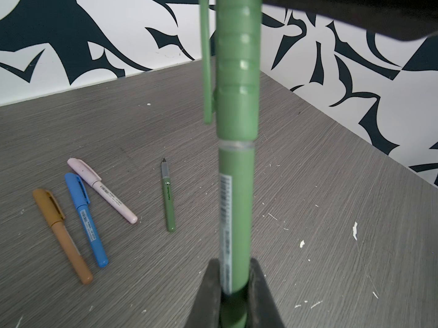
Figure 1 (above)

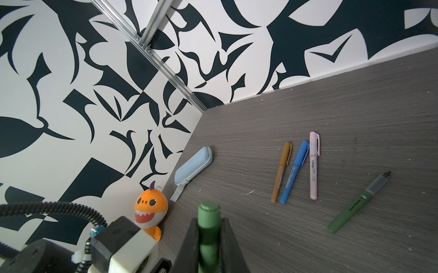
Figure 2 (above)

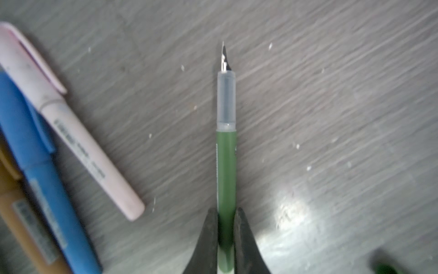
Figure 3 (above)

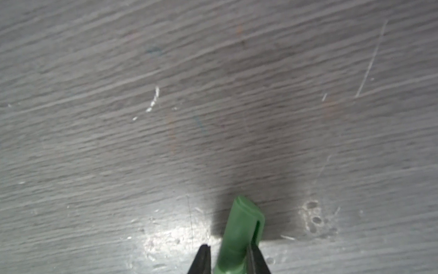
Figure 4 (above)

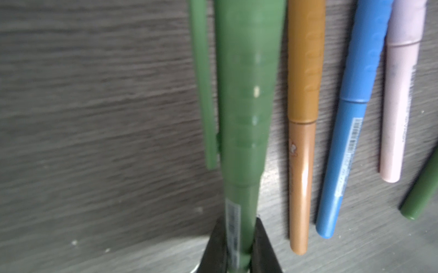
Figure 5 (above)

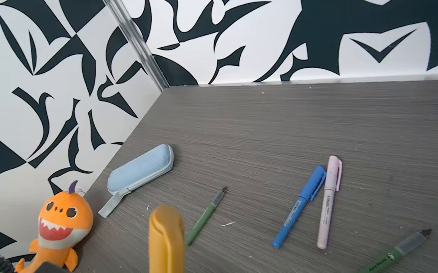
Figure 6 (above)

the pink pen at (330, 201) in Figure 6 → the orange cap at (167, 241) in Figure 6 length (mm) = 345
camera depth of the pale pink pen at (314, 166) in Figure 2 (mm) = 301
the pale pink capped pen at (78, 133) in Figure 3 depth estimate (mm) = 86
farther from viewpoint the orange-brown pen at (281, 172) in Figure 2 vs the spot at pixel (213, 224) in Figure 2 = orange-brown pen at (281, 172) in Figure 2
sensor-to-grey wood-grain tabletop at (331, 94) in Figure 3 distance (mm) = 87
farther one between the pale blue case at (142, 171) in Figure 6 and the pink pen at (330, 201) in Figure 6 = pale blue case
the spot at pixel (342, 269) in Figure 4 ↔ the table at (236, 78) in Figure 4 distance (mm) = 100
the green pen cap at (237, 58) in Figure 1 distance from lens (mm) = 57
